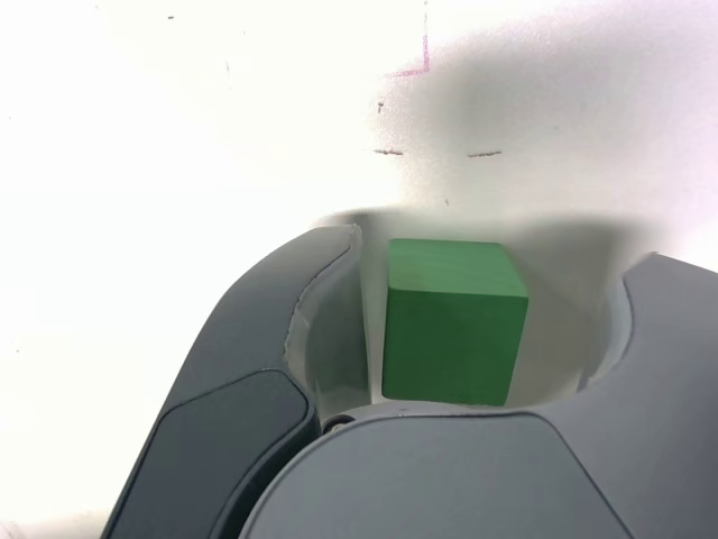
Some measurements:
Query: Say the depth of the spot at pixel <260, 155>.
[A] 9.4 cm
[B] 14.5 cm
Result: [B]
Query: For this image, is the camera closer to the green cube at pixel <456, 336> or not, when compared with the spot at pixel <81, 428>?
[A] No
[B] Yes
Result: [B]
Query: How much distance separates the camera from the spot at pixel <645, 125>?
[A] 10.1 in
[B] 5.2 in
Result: [B]
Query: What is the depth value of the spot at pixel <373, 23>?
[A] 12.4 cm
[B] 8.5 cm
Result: [A]
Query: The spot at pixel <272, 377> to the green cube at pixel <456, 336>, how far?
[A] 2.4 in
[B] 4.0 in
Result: [A]
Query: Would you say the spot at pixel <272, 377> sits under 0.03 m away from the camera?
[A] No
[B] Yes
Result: [A]
